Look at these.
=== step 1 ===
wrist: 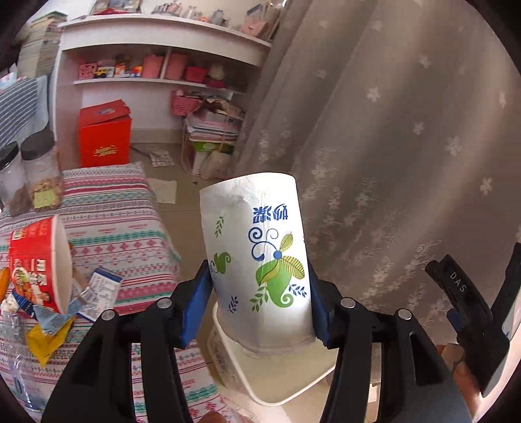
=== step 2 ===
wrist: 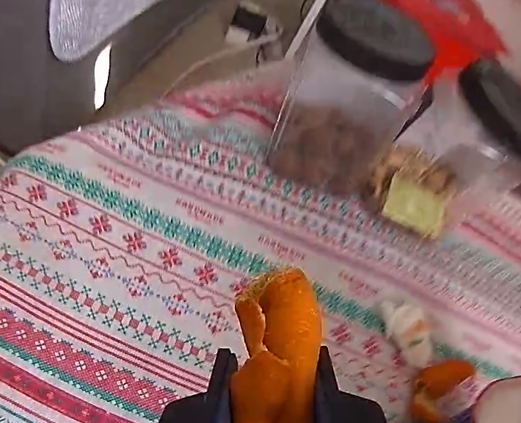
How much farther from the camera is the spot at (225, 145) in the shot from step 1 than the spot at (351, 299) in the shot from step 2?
58.7 centimeters
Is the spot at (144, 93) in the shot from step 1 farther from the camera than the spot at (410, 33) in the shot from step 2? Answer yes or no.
yes
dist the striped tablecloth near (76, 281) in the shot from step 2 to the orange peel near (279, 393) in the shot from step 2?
24.3 centimeters
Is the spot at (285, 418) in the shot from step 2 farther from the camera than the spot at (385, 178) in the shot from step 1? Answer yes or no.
no
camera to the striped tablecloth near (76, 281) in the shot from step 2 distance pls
30.1 centimeters
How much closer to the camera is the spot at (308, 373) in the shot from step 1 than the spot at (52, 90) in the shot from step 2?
20.5 centimeters
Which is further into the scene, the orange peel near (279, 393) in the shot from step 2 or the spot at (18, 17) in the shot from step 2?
the spot at (18, 17) in the shot from step 2
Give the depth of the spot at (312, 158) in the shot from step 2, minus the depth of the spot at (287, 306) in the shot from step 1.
31.9 centimeters
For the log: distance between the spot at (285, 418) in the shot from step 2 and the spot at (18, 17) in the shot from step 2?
48.4 centimeters
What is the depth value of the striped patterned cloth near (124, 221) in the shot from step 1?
37.7 centimeters
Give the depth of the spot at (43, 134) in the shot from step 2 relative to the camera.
57.0 centimeters
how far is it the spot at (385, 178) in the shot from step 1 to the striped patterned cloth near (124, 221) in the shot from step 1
63.6 centimeters
